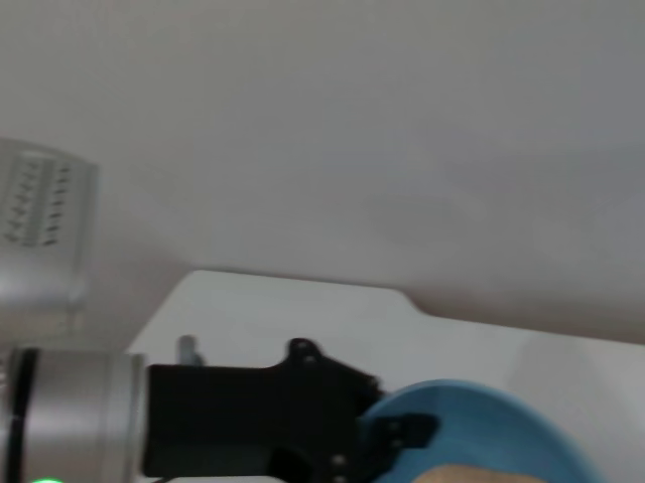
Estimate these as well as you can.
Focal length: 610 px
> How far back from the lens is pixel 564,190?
From the lens, pixel 564,190 is about 14.2 in away.
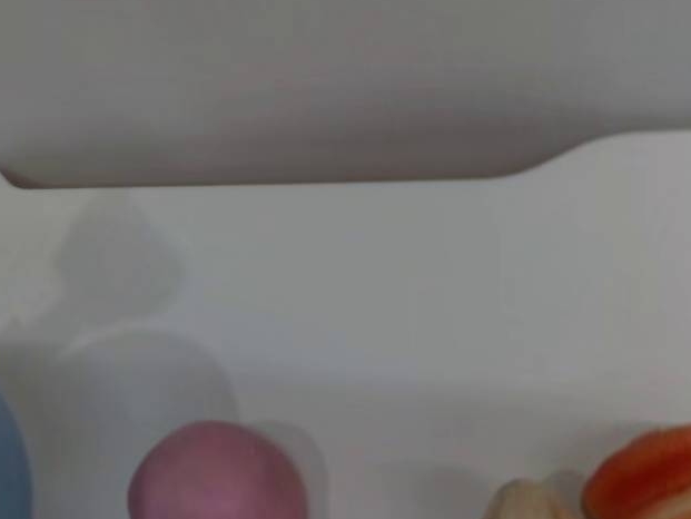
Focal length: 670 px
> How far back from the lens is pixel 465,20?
From the lens, pixel 465,20 is about 11.2 in away.
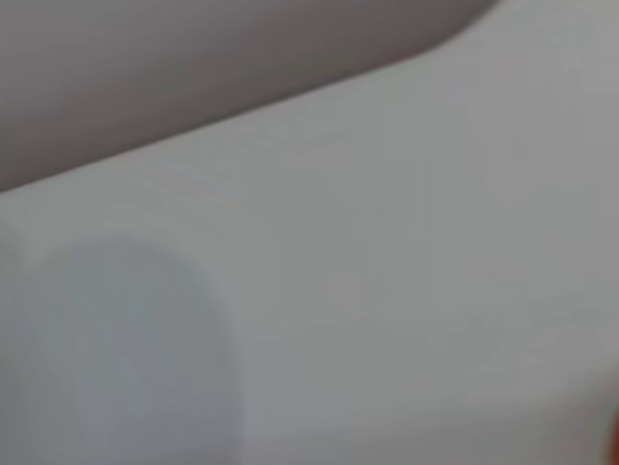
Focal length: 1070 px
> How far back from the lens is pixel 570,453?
From the lens, pixel 570,453 is about 10.8 in away.
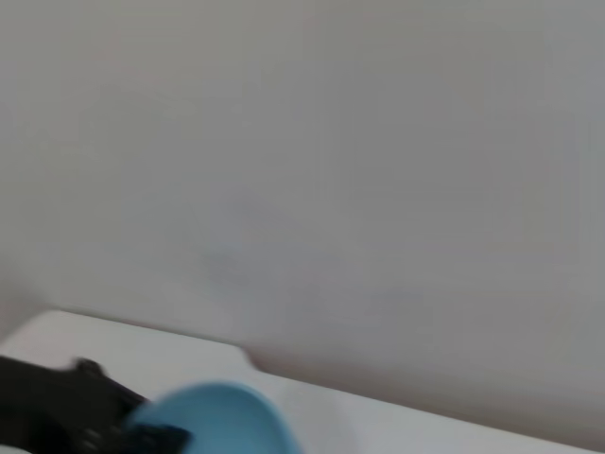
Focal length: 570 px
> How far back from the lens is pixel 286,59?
From the lens, pixel 286,59 is about 13.4 in away.
